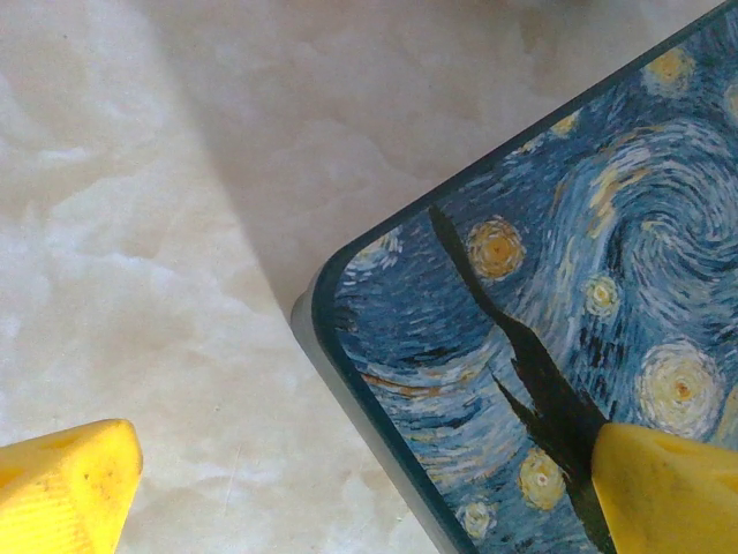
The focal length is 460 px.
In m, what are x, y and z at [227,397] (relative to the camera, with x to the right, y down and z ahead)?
(-0.043, 0.038, 0.147)

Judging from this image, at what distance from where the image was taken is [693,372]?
10.1 centimetres

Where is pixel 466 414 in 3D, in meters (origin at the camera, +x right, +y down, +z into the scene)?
(0.020, 0.025, 0.086)

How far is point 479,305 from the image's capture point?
8.9 cm

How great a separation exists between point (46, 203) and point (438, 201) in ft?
0.412

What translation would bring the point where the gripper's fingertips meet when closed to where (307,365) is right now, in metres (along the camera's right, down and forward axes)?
(-0.019, -0.006, 0.061)

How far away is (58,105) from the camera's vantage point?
0.145 m

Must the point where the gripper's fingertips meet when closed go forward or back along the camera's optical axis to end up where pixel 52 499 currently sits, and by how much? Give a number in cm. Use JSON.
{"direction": "back", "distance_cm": 2.4}

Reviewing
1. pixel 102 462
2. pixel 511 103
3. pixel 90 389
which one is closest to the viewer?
pixel 102 462

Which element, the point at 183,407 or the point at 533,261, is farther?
the point at 183,407

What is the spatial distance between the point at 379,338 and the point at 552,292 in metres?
0.039

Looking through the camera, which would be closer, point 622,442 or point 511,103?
point 622,442

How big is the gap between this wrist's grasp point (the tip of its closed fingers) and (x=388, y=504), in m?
0.075

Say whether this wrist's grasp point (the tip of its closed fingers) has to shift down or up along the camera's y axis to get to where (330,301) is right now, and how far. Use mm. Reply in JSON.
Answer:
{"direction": "up", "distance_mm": 30}

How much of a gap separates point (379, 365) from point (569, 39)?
0.189 metres

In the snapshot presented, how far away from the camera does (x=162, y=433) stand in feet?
0.463

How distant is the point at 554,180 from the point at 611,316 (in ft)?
0.104

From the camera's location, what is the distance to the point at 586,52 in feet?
0.654

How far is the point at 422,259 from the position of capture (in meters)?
0.087

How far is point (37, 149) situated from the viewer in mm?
142

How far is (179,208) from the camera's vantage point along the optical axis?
0.150 meters

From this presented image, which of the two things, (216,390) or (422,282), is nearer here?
(422,282)

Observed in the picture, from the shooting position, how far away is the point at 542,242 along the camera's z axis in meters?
0.094

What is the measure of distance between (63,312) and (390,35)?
15.3 centimetres

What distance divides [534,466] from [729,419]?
0.051 meters

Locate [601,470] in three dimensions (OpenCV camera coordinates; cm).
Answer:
(4.9, 3.8, 9.1)

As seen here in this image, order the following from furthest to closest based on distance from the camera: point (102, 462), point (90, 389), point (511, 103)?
point (511, 103) → point (90, 389) → point (102, 462)
